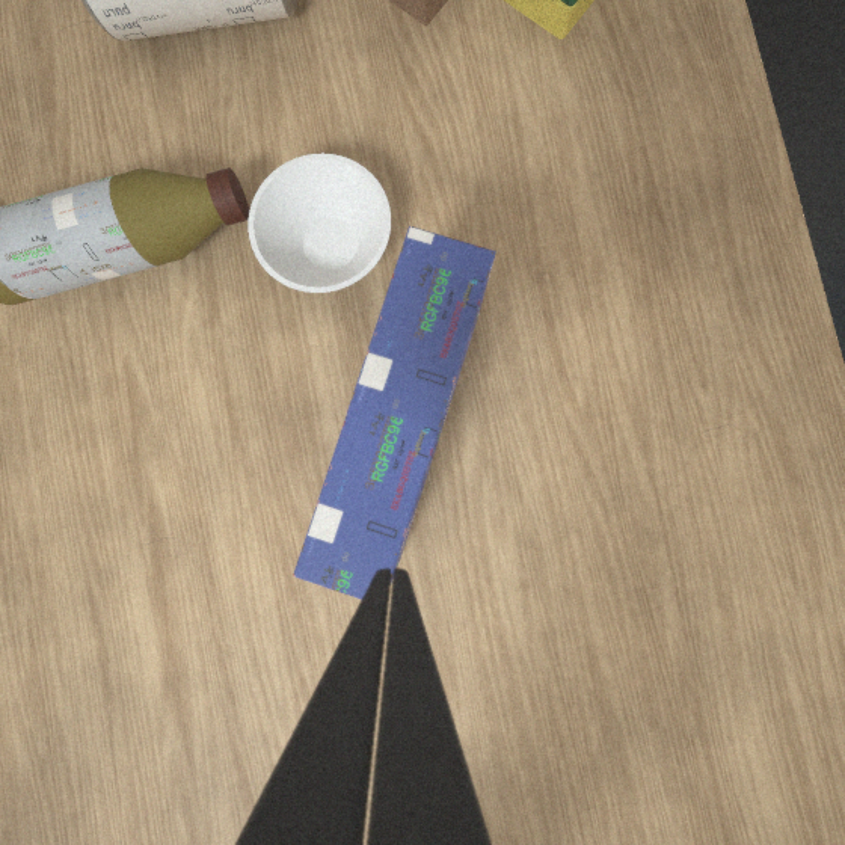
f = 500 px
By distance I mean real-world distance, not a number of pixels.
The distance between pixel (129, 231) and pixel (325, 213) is 11.4 centimetres.
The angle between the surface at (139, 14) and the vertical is 4°.
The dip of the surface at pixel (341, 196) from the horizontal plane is 52°.
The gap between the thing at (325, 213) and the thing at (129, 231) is 0.6 centimetres.
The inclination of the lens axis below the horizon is 85°.
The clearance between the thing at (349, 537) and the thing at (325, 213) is 2.5 centimetres.
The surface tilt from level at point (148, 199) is 25°.
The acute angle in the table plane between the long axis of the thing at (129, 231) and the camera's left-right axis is 15°.
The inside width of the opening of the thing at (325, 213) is 7.8 centimetres.
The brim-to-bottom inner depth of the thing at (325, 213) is 2.9 centimetres.
